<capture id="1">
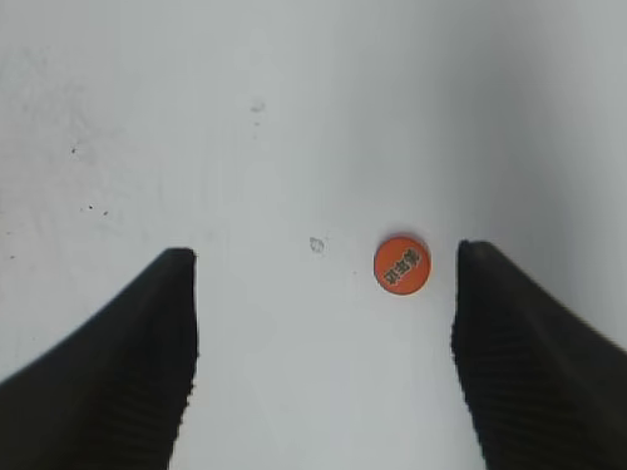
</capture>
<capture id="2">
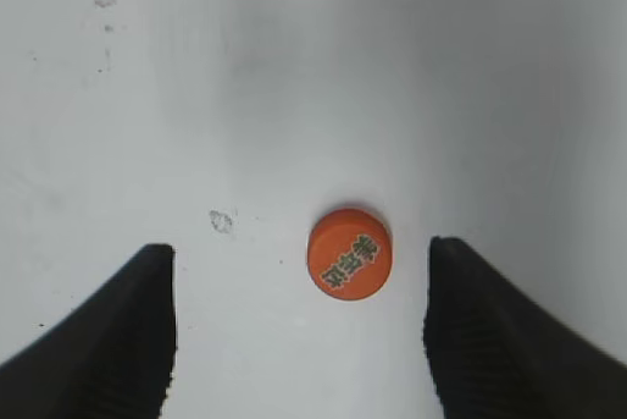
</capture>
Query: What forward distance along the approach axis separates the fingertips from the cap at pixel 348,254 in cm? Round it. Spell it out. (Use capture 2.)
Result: Seven centimetres
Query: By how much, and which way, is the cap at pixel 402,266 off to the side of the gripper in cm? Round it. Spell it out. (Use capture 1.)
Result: Four centimetres right
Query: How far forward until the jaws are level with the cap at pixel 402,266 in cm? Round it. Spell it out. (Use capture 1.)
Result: Sixteen centimetres
